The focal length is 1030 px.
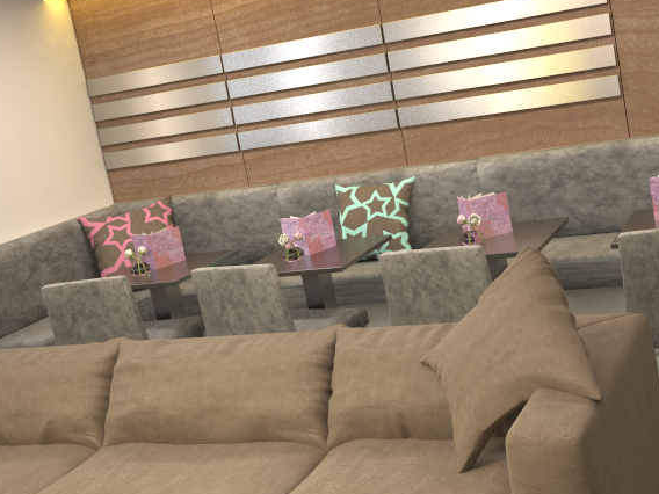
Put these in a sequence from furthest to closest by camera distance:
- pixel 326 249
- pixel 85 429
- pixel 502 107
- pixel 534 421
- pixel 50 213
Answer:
1. pixel 50 213
2. pixel 502 107
3. pixel 326 249
4. pixel 85 429
5. pixel 534 421

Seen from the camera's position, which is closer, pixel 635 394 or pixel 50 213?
pixel 635 394

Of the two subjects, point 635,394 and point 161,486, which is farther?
point 161,486

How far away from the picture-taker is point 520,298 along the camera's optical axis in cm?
243

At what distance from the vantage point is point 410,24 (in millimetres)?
4748

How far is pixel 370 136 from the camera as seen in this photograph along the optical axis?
16.4ft

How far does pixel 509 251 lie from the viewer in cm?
361

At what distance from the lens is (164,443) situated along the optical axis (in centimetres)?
316

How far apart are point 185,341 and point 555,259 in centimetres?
162

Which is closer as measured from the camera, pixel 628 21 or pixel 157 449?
pixel 157 449

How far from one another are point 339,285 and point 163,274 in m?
0.78

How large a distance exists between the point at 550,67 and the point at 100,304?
2183 mm

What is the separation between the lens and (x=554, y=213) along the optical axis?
4.51m

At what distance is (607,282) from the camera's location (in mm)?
4085

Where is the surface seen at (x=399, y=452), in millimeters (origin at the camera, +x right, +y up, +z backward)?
(186, -540, -2709)

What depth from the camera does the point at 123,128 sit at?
560 centimetres

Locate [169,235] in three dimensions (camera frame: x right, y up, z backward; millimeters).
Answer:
(-709, 51, -4634)

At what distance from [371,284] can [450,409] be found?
201cm

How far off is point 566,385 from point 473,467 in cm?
38

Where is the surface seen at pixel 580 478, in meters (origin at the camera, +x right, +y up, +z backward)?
(0.51, -0.47, -2.09)

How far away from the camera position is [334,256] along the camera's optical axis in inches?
162

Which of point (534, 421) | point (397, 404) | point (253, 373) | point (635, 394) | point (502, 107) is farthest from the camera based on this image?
point (502, 107)

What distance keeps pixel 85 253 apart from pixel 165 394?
2337mm
